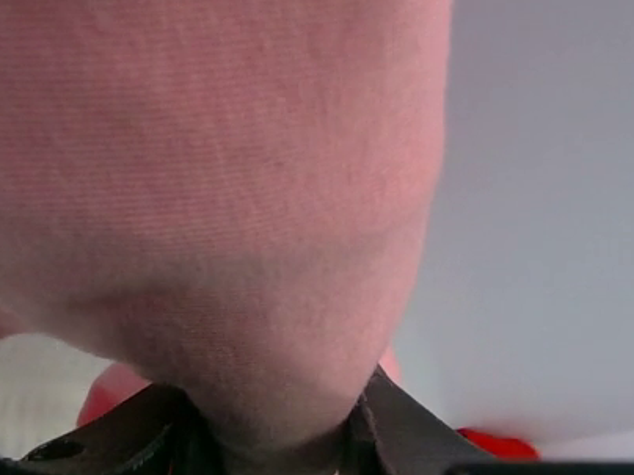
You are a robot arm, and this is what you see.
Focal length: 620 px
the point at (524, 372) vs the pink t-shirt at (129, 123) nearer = the pink t-shirt at (129, 123)
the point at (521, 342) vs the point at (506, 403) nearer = the point at (521, 342)
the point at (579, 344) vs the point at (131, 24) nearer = the point at (131, 24)
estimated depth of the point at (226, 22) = 7.1 centimeters
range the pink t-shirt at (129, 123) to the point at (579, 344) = 43.8 centimeters
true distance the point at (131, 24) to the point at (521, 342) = 41.5 centimeters
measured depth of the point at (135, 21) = 6.8 centimeters
